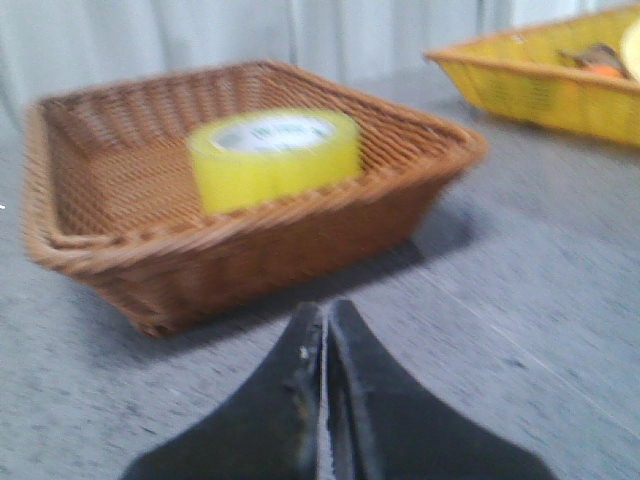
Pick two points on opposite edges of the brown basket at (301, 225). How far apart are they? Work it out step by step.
True size ~ 23.0 cm
Opposite edges: (23, 230), (484, 148)
Size in pixels = sqrt((484 - 23)**2 + (230 - 148)**2) = 468 px
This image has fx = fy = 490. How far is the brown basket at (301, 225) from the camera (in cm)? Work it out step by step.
Depth = focal length * true size / size in pixels = 490 * 23.0 / 468 = 24.1 cm
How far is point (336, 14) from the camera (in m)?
0.671
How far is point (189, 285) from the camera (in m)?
0.226
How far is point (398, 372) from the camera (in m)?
0.079
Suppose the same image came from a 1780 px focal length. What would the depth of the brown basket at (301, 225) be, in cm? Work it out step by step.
Depth = focal length * true size / size in pixels = 1780 * 23.0 / 468 = 87.5 cm
